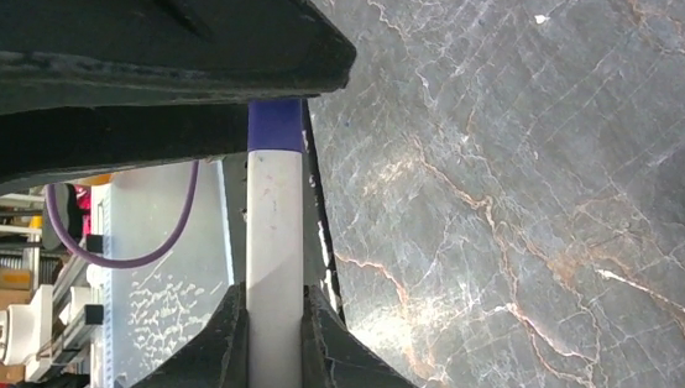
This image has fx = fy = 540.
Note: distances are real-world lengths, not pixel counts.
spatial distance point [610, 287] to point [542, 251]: 0.030 m.
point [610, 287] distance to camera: 0.201 m.
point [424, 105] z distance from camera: 0.287 m.
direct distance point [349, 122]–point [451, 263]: 0.119 m.
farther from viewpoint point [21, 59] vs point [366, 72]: Point [366, 72].
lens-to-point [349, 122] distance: 0.335 m.
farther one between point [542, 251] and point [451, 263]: Point [451, 263].
